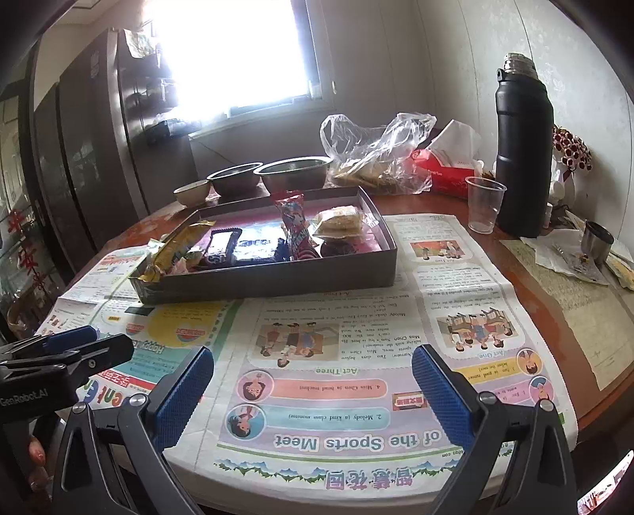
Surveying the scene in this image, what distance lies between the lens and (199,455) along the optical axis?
0.112 metres

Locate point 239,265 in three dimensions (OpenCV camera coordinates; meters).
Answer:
(-0.074, -0.011, 0.235)

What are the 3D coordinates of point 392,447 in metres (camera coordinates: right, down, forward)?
(0.045, 0.099, 0.111)

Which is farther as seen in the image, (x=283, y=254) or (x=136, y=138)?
(x=136, y=138)

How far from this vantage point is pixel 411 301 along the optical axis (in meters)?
0.206

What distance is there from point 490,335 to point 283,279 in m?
0.192

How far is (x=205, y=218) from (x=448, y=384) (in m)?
0.455

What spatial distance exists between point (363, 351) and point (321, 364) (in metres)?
0.033

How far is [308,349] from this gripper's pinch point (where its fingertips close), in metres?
0.056

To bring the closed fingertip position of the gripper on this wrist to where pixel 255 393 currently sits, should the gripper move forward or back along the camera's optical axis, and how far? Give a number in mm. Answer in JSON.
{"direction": "forward", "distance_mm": 24}

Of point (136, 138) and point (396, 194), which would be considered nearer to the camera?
point (396, 194)

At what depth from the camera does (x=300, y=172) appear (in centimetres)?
42.6

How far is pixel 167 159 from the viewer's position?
1019mm

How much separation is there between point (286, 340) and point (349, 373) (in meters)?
0.059

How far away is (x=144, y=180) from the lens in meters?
0.870

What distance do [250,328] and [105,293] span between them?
292 millimetres

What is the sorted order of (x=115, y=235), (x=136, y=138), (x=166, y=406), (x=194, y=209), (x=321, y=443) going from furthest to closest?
(x=115, y=235), (x=136, y=138), (x=194, y=209), (x=321, y=443), (x=166, y=406)

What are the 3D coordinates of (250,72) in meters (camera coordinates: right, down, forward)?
(-0.396, -1.273, 1.072)

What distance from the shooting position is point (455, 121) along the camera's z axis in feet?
1.180

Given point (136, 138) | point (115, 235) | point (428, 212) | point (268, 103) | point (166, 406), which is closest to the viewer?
point (166, 406)

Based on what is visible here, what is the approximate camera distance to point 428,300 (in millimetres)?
204

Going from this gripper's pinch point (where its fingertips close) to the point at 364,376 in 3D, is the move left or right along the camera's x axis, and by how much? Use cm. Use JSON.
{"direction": "right", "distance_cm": 3.4}

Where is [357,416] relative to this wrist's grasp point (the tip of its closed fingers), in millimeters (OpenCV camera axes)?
(25, 50, 2)

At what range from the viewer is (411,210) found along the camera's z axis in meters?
0.386

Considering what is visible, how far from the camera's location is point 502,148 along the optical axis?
248 millimetres

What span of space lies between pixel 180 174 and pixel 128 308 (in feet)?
4.040

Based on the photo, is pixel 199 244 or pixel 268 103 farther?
pixel 268 103
